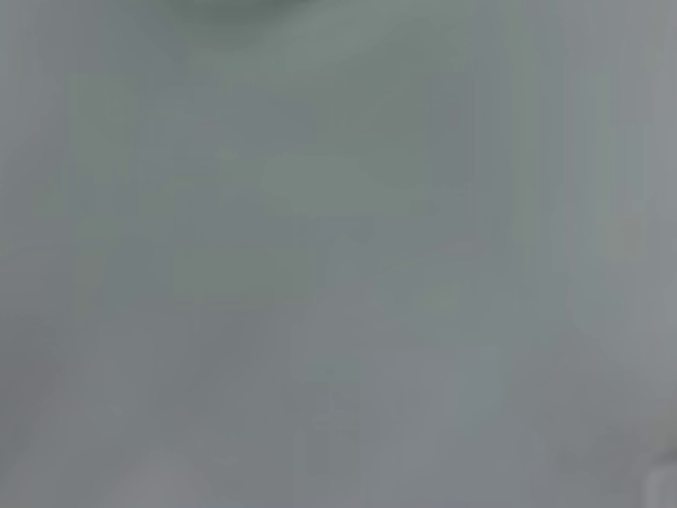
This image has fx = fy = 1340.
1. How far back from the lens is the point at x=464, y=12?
22 cm
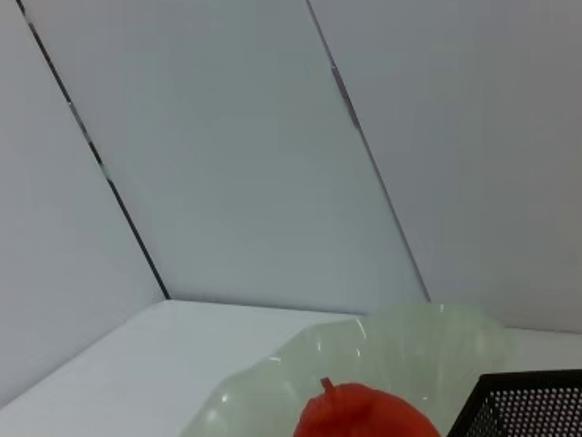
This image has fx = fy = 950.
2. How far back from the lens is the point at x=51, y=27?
93 cm
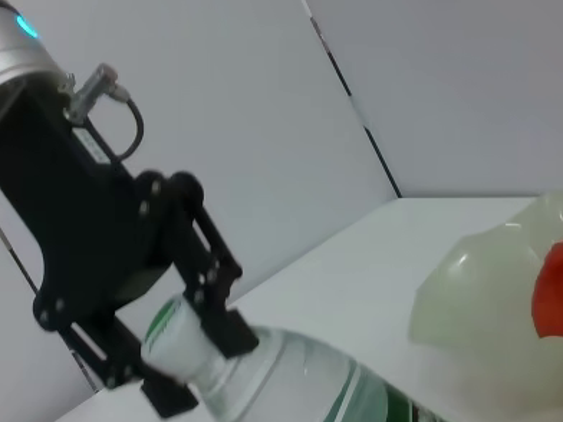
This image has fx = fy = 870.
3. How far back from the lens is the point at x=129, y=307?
91 cm
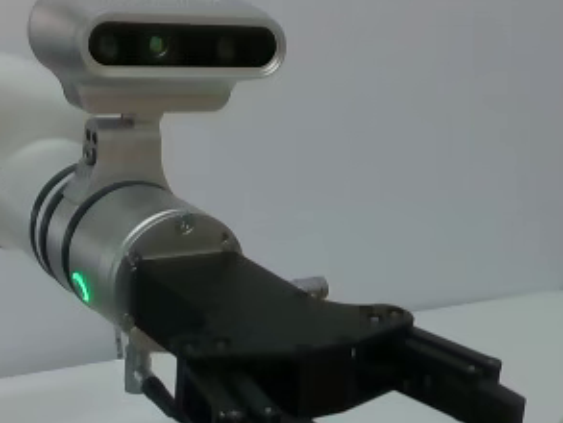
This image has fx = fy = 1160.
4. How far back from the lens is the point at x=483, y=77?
96 cm
